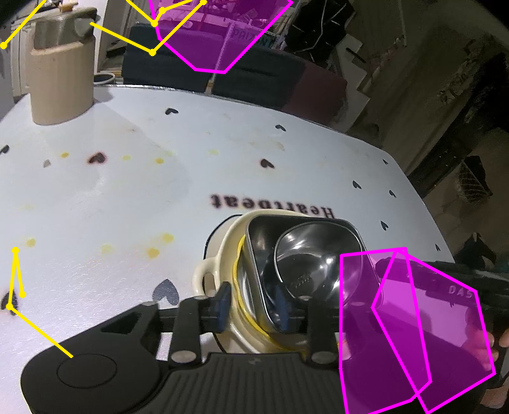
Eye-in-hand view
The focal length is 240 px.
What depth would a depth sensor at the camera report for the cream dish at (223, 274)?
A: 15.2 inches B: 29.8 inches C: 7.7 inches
C
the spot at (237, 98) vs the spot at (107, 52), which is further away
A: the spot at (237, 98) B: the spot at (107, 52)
B
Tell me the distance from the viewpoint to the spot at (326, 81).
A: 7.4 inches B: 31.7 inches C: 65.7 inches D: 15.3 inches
C
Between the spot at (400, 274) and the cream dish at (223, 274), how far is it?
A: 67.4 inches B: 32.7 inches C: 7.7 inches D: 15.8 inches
C
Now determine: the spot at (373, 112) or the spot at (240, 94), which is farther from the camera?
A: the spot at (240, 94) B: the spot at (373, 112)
B
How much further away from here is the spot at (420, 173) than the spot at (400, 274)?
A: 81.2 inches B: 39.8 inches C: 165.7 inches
A
